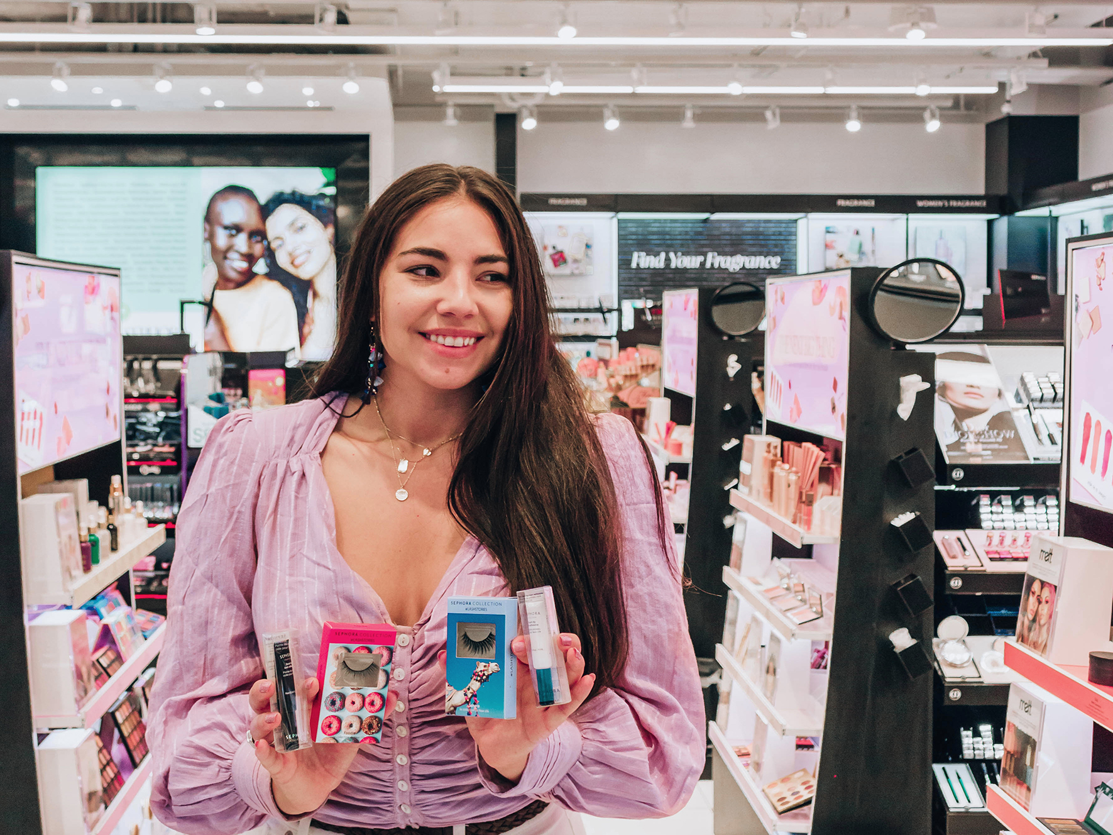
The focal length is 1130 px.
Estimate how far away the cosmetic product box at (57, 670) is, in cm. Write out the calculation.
Opposite edges: (58, 610), (65, 717)
True size ≈ 21.8 cm
Apparent size = sqrt((65 - 58)^2 + (717 - 610)^2) = 107 px
Distance = focal length * true size / apparent size = 1130 * 21.8 / 107 = 230.2 cm
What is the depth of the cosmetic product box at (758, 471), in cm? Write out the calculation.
Opposite edges: (767, 434), (758, 498)
True size ≈ 21.6 cm
Apparent size = sqrt((767 - 758)^2 + (498 - 434)^2) = 65 px
Distance = focal length * true size / apparent size = 1130 * 21.6 / 65 = 375.5 cm
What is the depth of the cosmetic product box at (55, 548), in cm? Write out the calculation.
Opposite edges: (47, 493), (53, 603)
True size ≈ 22.3 cm
Apparent size = sqrt((53 - 47)^2 + (603 - 493)^2) = 110 px
Distance = focal length * true size / apparent size = 1130 * 22.3 / 110 = 229.1 cm
